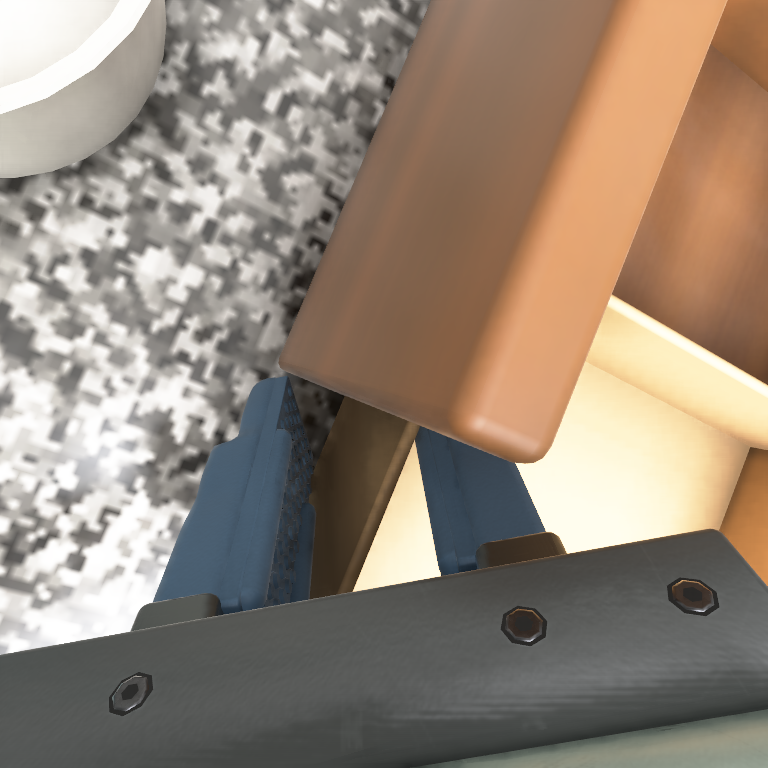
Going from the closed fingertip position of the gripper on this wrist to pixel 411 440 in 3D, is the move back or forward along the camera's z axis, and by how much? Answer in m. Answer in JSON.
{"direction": "back", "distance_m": 0.042}

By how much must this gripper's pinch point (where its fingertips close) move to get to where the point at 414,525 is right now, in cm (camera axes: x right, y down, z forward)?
(1.6, 3.8, 1.5)

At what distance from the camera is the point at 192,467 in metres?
0.167

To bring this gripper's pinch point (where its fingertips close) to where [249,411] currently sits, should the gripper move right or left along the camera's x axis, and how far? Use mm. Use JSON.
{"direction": "left", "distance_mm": 26}

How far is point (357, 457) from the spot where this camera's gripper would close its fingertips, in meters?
0.026

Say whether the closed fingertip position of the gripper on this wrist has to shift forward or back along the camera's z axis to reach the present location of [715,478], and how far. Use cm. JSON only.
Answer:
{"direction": "forward", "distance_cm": 5.3}

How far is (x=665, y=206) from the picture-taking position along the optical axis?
19.7 cm

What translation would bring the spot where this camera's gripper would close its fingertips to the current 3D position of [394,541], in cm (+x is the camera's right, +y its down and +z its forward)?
(1.0, 4.2, 1.4)

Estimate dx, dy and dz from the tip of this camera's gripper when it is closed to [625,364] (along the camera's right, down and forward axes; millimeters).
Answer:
(81, -12, 14)

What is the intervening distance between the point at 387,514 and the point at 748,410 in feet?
0.367

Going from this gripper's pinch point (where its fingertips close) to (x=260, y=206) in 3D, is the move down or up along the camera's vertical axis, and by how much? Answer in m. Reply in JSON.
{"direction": "up", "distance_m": 0.061}

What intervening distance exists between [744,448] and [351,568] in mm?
177

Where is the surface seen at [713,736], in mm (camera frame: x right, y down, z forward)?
(28, 30, 46)

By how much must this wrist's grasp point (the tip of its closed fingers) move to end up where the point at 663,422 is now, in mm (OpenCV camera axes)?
(108, 8, 43)

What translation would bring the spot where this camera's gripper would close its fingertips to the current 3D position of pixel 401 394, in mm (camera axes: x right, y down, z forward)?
(9, -5, -89)

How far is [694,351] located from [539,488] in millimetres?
69

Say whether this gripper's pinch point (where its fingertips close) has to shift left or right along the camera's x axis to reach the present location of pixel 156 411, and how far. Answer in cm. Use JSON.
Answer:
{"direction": "left", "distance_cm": 6.1}

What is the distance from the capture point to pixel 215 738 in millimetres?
53

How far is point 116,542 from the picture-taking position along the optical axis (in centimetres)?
16.2

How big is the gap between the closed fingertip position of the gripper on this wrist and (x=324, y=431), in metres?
0.030
